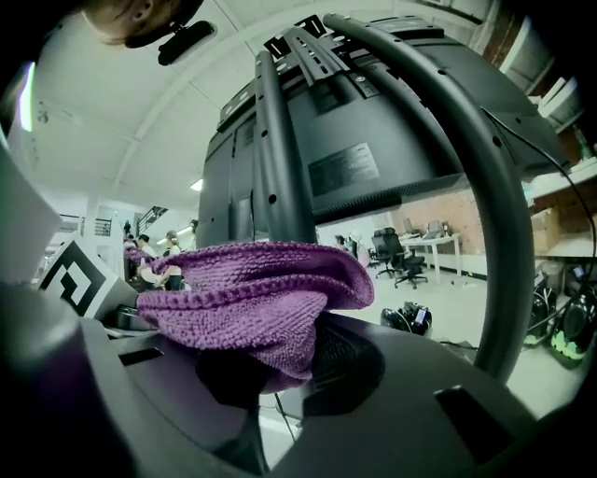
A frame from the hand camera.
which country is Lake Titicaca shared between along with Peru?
Bolivia
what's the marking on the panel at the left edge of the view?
It has a bold black and white blocky square marking, like a fiducial tag.
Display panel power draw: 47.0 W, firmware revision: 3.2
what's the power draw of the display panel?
The display panel draws 47.0 W.
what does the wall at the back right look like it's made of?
It looks like it's made of brick.
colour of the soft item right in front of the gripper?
Purple
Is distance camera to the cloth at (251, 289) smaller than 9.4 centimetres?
yes
